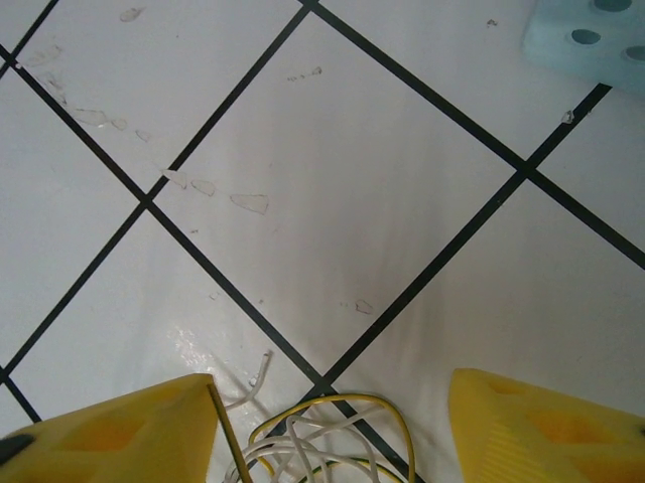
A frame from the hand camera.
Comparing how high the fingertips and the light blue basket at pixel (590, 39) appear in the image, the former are lower.
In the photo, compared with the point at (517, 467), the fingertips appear higher.
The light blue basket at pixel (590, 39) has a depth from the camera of 0.106 meters.
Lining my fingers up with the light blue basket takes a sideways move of 0.070 meters right.
